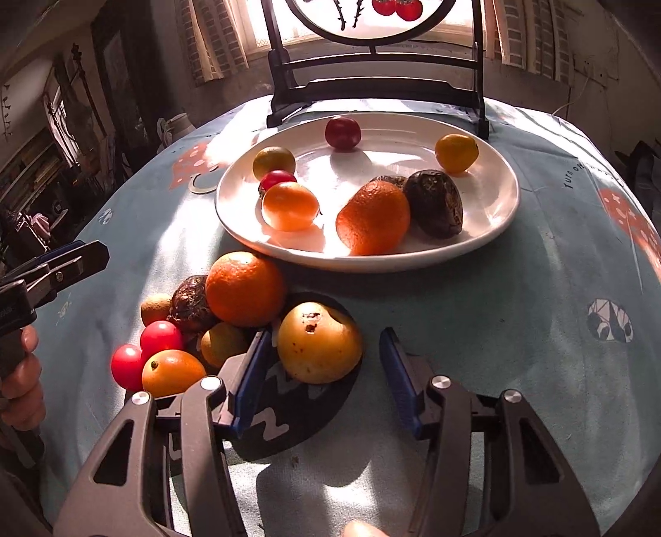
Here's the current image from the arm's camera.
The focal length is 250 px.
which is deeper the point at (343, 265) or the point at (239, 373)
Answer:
The point at (343, 265).
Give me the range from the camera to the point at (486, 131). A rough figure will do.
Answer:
271 mm.
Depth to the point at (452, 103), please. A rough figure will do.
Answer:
306 mm.
